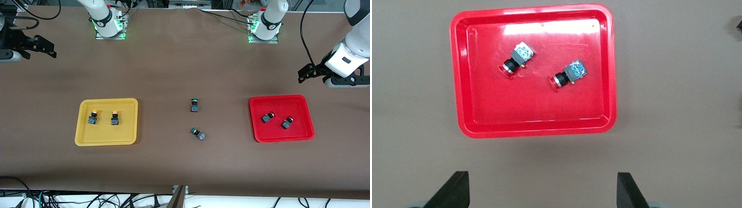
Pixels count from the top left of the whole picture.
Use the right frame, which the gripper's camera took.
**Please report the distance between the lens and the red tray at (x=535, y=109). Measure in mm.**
547mm

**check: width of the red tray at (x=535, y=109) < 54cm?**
yes

